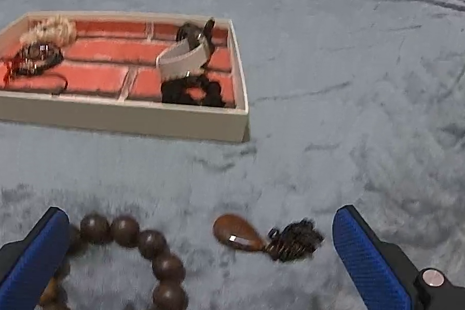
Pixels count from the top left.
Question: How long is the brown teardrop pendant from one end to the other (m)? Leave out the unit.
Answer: 0.040

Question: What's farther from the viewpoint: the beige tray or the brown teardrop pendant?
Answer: beige tray

